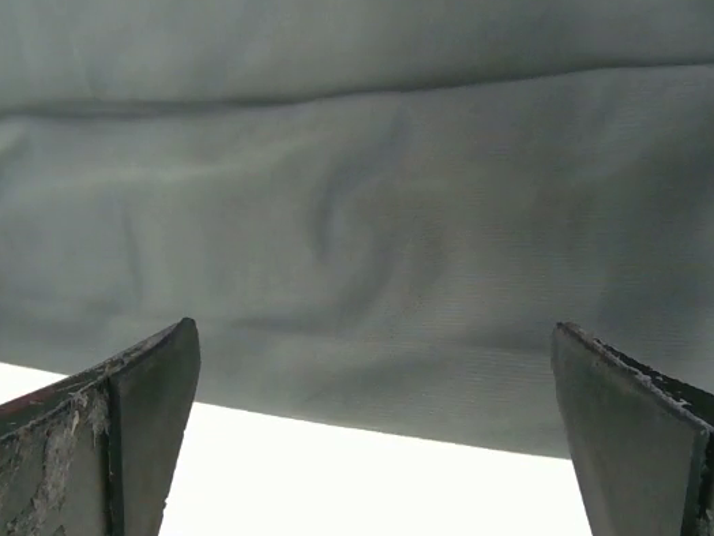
If I'm looking through this camera, how far away is point (440, 454) in cm? Digits only.
Answer: 19.7
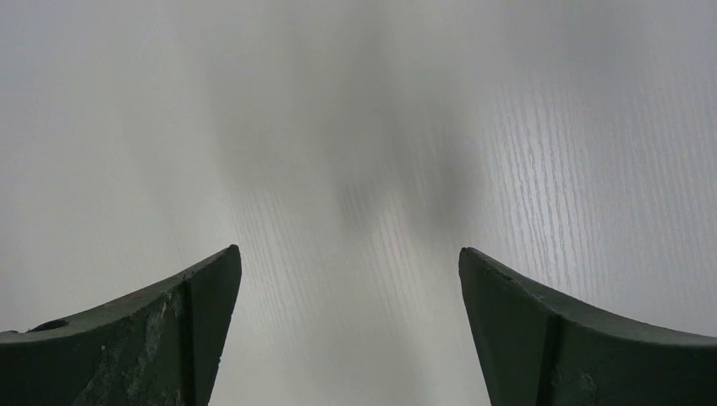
If I'm looking through this camera, how far away is point (100, 244) in cm? Digits only.
Answer: 29.0
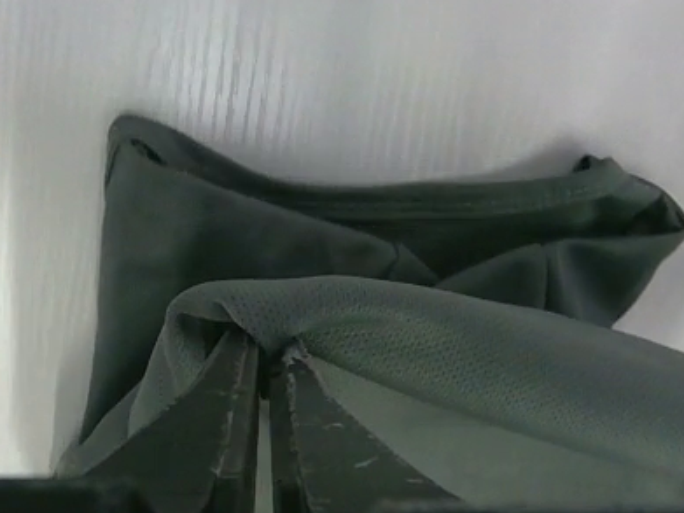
If I'm looking through this camera, how far away is point (583, 389) in cm? Digits only.
Answer: 18.9
